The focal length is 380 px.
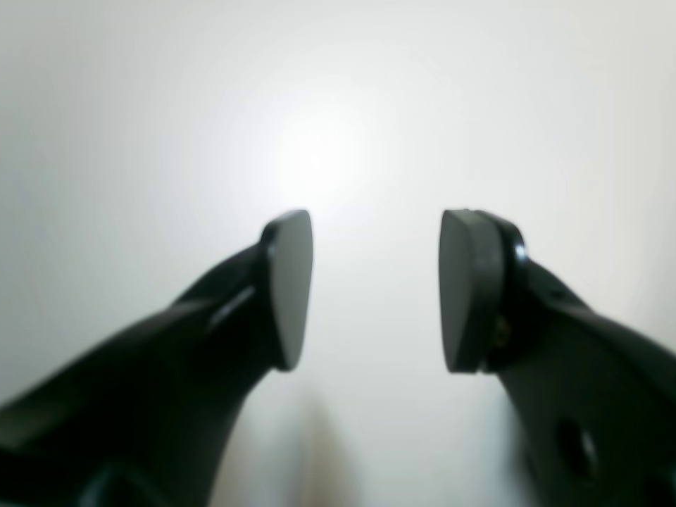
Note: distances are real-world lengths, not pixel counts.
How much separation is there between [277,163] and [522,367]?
7.73 inches

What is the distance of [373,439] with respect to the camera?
221mm

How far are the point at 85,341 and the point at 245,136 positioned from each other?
0.460ft

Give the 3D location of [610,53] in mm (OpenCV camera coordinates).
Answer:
(241, -177, 313)

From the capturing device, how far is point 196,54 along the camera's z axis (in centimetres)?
24.6

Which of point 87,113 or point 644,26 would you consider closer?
point 87,113

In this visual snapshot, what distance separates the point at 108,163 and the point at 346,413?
194 millimetres

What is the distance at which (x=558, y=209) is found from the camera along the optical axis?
10.79 inches

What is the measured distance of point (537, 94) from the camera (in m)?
0.290

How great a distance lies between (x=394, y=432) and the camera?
22.3cm

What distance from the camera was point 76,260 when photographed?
21.5cm

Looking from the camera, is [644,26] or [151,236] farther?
[644,26]

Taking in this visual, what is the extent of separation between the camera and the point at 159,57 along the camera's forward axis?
24.2 cm

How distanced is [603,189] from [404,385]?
224 mm

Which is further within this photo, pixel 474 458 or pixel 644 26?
pixel 644 26

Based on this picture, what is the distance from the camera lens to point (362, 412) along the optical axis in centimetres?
22.3

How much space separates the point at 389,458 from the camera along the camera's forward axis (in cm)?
22.0

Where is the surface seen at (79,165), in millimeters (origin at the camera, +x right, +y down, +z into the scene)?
(-140, -48, 225)

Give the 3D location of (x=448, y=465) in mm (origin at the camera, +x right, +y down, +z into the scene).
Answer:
(67, 129, 224)

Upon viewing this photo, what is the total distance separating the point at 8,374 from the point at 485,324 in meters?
0.228

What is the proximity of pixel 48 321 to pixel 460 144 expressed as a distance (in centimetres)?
26.7
